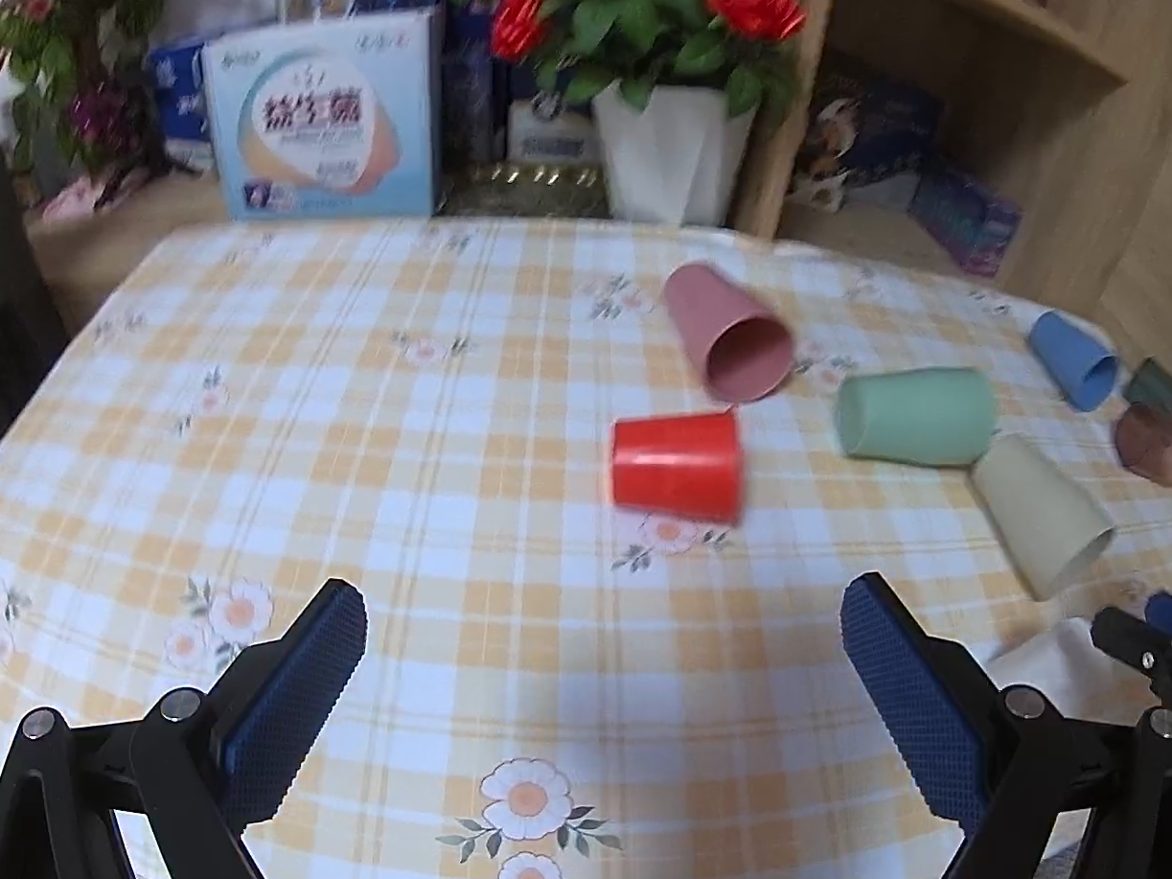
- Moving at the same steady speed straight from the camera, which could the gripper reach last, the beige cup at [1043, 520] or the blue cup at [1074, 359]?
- the blue cup
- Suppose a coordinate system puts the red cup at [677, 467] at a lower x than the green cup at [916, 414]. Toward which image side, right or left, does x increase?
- right
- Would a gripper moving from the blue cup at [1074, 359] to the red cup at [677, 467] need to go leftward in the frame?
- yes
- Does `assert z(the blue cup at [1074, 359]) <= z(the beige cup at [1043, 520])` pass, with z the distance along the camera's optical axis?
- no
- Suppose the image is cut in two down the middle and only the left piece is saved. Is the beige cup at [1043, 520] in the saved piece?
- no
